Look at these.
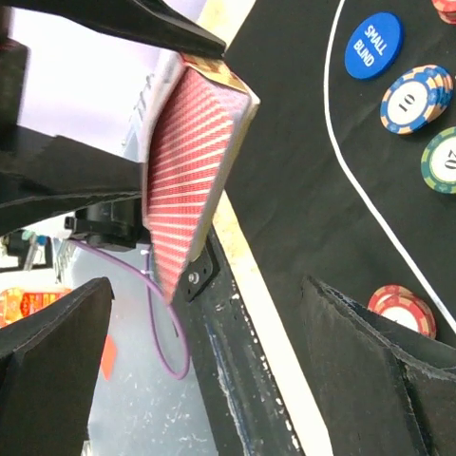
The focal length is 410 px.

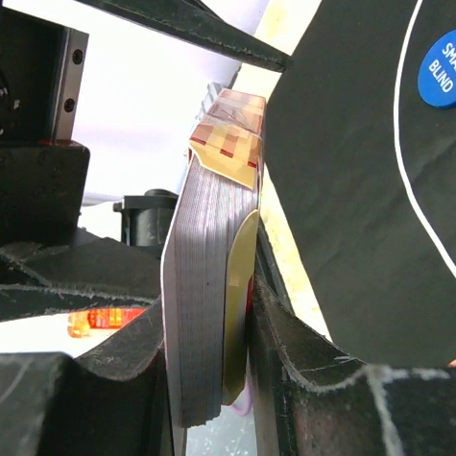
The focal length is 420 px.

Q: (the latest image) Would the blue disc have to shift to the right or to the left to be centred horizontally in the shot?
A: left
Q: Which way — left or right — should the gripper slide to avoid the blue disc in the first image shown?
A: left
